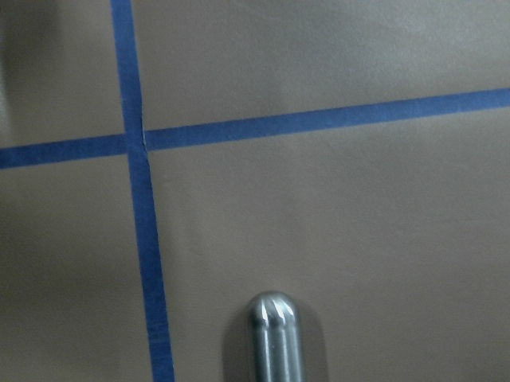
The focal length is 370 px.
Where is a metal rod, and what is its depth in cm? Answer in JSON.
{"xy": [273, 312], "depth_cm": 16.0}
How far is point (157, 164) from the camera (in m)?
0.175
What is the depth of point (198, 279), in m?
0.173
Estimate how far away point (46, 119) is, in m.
0.174
